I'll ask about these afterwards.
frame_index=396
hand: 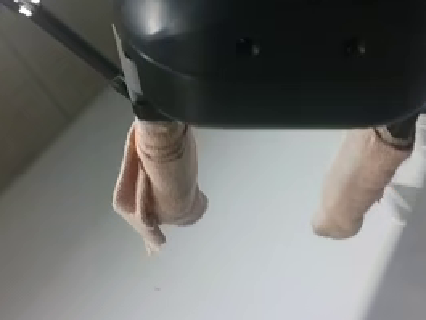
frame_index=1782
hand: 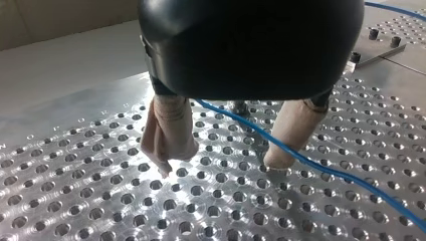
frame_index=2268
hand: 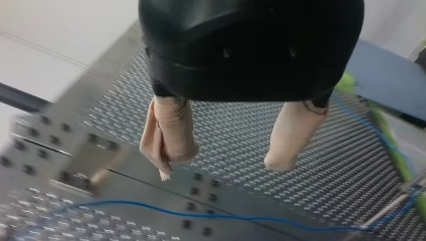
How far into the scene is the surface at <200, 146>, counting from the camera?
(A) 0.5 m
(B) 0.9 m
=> A
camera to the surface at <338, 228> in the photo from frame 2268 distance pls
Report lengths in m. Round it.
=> 0.5 m.
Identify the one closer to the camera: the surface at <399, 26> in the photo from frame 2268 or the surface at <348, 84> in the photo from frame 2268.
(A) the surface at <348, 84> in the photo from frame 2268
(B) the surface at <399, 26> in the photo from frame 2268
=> A
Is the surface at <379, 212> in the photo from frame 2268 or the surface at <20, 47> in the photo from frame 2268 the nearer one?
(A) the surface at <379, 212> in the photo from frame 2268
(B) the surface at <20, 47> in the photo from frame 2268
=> A
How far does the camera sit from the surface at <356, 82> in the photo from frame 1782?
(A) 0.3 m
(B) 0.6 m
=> A
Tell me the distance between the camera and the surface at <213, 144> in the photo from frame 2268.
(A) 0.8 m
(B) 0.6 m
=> B
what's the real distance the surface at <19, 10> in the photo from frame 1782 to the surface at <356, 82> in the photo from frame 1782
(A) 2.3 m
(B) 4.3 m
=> A
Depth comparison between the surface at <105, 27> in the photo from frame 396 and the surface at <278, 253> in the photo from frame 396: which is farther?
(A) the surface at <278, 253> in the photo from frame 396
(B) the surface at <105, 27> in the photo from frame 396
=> B
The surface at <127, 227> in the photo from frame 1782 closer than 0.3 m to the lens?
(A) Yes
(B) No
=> A
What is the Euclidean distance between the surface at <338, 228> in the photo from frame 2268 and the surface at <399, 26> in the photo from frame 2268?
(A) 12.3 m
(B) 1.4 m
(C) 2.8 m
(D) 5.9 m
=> B
